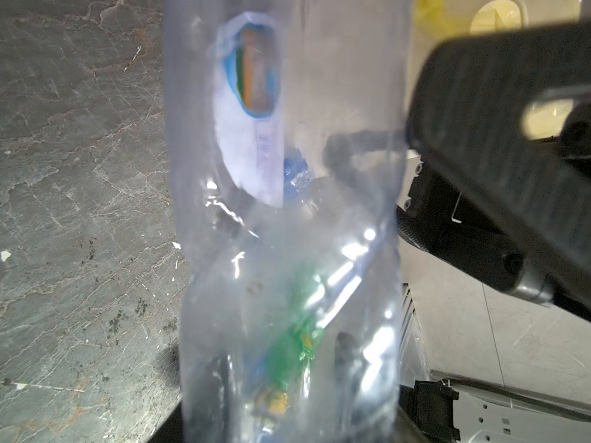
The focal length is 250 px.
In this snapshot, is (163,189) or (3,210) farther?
(163,189)

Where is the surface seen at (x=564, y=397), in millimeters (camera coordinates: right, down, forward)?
(621, 379, 613)

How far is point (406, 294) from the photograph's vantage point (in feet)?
2.374

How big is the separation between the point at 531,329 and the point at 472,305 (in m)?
0.113

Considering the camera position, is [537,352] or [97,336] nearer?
[97,336]

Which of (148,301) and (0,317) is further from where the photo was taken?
(148,301)

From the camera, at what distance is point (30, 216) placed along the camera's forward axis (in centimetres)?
16.6

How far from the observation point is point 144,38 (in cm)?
23.6

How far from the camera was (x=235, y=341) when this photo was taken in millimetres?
141

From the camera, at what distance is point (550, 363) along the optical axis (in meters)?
0.604

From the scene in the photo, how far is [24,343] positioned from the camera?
16.0cm

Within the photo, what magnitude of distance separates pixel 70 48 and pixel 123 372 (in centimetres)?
24.8

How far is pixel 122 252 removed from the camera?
205 mm

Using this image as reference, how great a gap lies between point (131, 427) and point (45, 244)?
147 millimetres

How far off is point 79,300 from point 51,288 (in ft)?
0.063

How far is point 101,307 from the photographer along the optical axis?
192mm

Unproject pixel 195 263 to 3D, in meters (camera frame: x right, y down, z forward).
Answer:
(-0.103, 0.039, 0.251)

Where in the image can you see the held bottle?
(286, 230)
